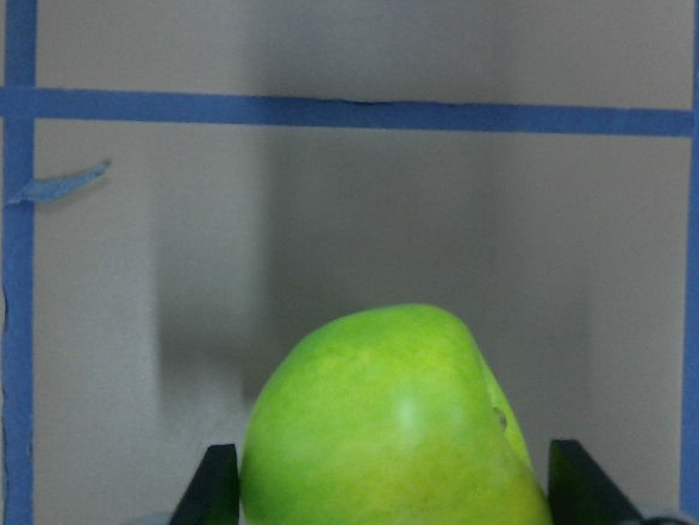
The spot at pixel (158, 344) — depth in centimetres?
=> ~18.3 cm
What is the direct line distance between the spot at pixel (164, 520) and the spot at pixel (158, 344) in centimetres?
=> ~5.9 cm
Tell which is farther away: the spot at pixel (38, 181) or the spot at pixel (256, 451).
=> the spot at pixel (38, 181)
How far into the scene is the spot at pixel (164, 520), counting from the camera in centimetres?
=> ~18.4 cm
